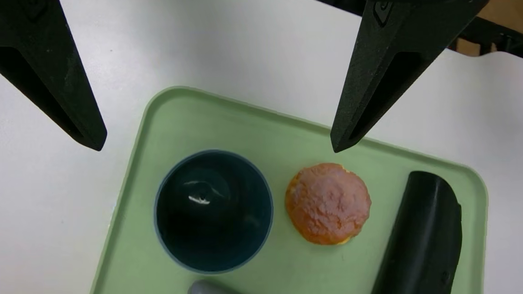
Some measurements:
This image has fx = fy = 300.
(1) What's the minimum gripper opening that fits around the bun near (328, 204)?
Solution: ~0.073 m.
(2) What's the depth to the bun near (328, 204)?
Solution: ~0.238 m.
